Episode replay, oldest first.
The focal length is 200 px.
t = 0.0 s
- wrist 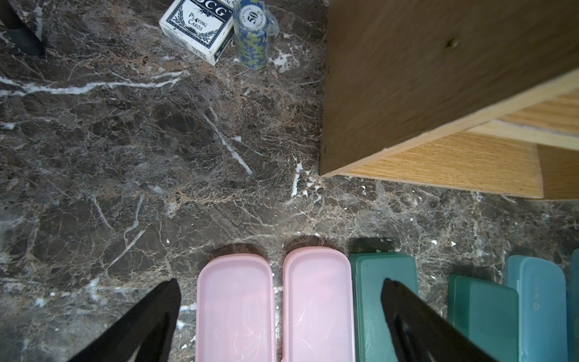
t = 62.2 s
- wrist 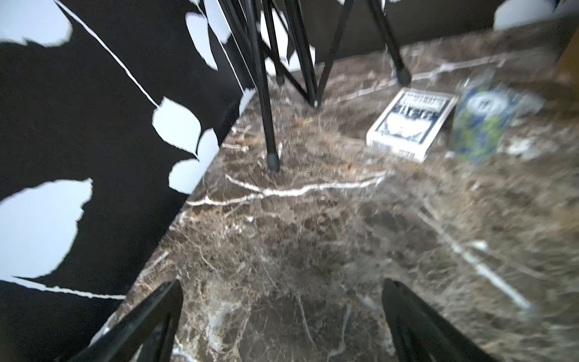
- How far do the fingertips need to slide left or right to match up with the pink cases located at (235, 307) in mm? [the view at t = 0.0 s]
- 49 millimeters to the left.
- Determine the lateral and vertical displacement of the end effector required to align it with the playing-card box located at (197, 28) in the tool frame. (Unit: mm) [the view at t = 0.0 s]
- 100 millimeters to the left, 125 millimeters up.
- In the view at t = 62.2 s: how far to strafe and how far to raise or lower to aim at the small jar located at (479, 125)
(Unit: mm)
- 176 millimeters to the right, 44 millimeters up.
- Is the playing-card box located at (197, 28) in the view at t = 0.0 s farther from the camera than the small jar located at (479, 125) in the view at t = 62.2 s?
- Yes.
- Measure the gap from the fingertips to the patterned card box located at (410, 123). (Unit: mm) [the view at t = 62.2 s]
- Roughly 235 millimeters.
